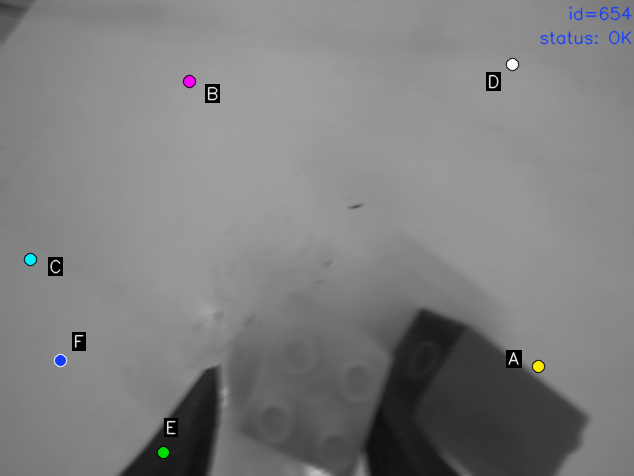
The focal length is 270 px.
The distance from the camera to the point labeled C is 0.104 metres.
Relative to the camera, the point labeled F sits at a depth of 0.102 metres.
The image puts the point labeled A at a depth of 0.112 metres.
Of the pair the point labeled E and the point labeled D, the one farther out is the point labeled D.
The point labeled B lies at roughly 0.113 metres from the camera.
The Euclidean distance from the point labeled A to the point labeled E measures 0.130 metres.
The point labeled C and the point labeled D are 0.222 metres apart.
